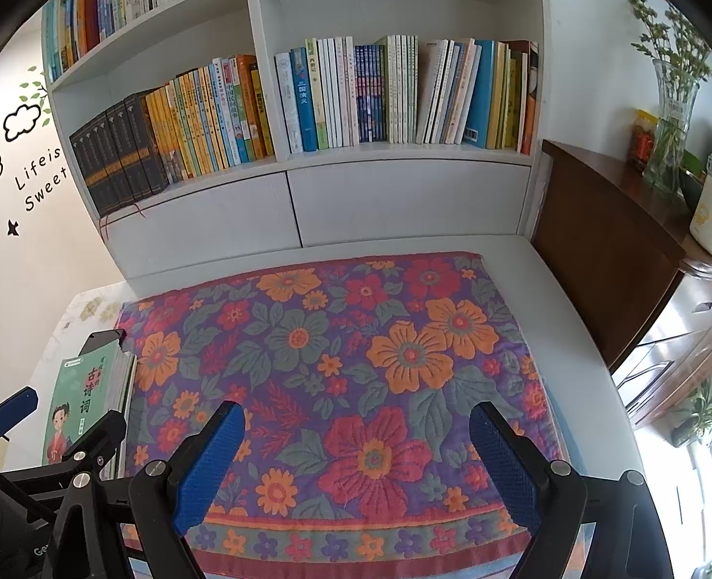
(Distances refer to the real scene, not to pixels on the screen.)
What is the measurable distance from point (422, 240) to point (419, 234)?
0.079 ft

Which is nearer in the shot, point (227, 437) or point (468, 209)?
point (227, 437)

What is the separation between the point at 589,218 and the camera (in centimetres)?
39.4

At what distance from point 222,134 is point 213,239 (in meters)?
0.23

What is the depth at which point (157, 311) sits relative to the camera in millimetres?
497

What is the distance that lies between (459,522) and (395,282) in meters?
0.37

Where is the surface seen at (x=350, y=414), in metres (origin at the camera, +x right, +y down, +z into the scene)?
(-0.006, 0.147, 0.334)

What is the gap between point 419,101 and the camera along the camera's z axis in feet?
1.58

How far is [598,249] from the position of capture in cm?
37.9

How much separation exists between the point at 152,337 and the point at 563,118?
0.91 meters

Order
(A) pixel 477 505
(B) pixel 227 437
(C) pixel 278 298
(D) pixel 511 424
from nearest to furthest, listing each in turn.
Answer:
(B) pixel 227 437
(A) pixel 477 505
(D) pixel 511 424
(C) pixel 278 298

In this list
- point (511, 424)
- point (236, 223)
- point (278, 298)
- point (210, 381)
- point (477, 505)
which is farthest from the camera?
point (236, 223)

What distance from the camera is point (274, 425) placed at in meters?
0.33

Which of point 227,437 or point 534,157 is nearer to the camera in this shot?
point 227,437

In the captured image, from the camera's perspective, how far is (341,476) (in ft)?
0.91

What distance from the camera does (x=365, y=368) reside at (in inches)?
14.95

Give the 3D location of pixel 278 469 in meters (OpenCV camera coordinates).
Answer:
(-0.088, 0.200, 0.283)

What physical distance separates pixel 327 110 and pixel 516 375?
540 mm

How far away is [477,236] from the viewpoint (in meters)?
0.61

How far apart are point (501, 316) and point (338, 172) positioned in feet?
1.24

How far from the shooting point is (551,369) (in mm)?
357

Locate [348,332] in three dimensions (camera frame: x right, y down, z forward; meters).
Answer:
(-0.010, 0.061, 0.428)
